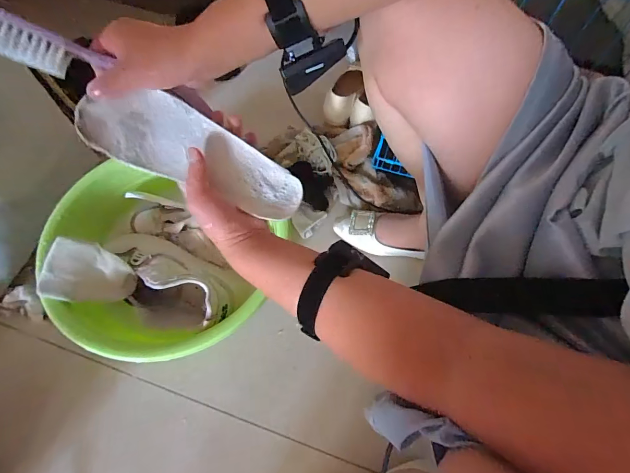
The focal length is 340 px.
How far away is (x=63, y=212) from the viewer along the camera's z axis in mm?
527

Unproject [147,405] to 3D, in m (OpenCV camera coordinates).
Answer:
(-0.263, 0.266, 0.543)

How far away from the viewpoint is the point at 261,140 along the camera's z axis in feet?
3.060

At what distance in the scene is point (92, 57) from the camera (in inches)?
12.76

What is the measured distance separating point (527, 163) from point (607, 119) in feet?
0.259

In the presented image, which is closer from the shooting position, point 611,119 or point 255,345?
point 611,119

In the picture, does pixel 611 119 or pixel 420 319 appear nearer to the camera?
pixel 420 319

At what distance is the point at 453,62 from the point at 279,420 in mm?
534

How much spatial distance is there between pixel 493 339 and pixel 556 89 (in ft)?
0.883

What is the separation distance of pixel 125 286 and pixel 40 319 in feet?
0.673

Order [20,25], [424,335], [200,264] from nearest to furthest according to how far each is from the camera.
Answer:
[424,335]
[20,25]
[200,264]

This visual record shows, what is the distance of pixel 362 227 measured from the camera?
645 millimetres

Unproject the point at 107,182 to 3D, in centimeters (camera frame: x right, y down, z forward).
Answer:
(-34.3, -8.8, 56.8)

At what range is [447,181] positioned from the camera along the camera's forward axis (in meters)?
0.394

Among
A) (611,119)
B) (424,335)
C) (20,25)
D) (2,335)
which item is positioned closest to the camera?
(424,335)

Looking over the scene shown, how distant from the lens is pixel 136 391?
1.809 ft

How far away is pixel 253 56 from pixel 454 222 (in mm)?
251

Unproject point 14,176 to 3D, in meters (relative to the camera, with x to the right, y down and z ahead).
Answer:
(-0.486, -0.097, 0.558)

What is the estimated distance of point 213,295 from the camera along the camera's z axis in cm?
49.4

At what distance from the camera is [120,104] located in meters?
0.343

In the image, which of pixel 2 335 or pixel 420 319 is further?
pixel 2 335

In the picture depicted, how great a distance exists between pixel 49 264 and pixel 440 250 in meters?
0.492

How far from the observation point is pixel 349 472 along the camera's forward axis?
0.505m
